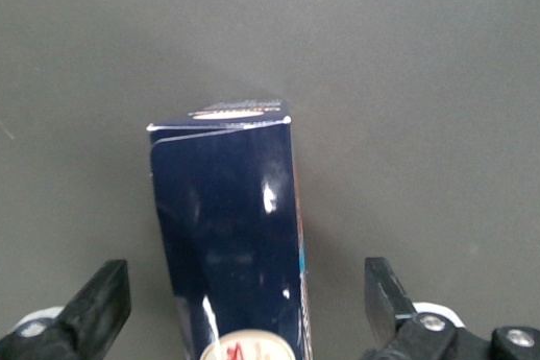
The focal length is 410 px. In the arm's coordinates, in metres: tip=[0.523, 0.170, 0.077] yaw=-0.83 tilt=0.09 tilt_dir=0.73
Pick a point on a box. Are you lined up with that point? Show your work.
Box: at (228, 218)
Where the gripper would land: (242, 258)
Offset right in the image ≈ -0.001 m
Offset up in the image ≈ 0.029 m
Image right, in the arm's axes = (cos(yaw), sin(yaw)) = (cos(-0.83), sin(-0.83)) = (0.675, -0.738)
Image up, in the arm's axes = (-sin(yaw), cos(yaw)) = (0.738, 0.675)
Move = offset right * image right + offset up * image up = -0.001 * (0.675, -0.738) + 0.029 * (0.738, 0.675) = (0.021, 0.020) m
Goal = tip + move = (0.523, 0.170) + (0.021, 0.020) = (0.544, 0.190) m
Length of the move = sqrt(0.021^2 + 0.020^2) = 0.029 m
Lined up (within 0.02 m)? 0.029 >= 0.02, so no
